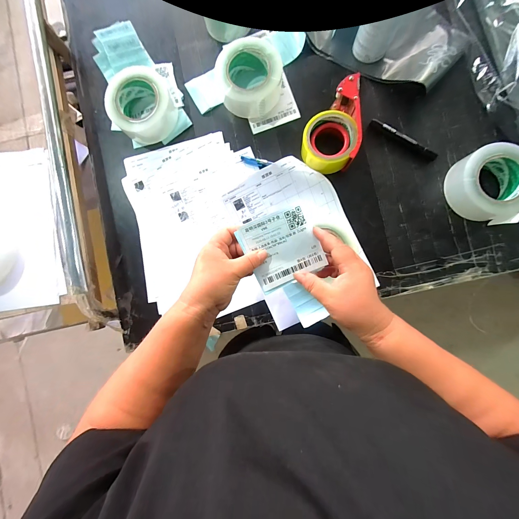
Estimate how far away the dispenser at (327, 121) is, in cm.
43.3
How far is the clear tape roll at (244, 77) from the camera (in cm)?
44.9
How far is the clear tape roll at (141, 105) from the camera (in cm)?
46.0
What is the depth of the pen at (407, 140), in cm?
43.9
